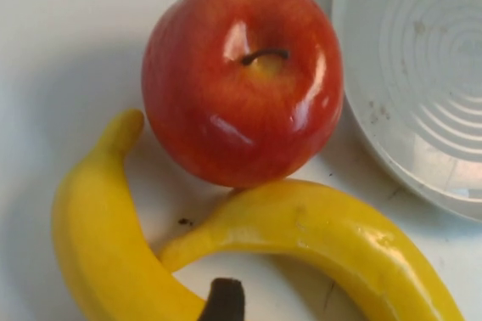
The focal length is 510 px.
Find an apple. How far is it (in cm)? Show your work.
Location: (241, 76)
Endpoints: (142, 94), (342, 94)
Size in the image = 342 - 142 = 200 px
Real size ≈ 7.2 cm
Depth = focal length · real size / size in the image = 510 · 7.2 / 200 = 18.4 cm
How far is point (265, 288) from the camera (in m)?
0.248
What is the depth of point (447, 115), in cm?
28.5
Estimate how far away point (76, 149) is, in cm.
23.7
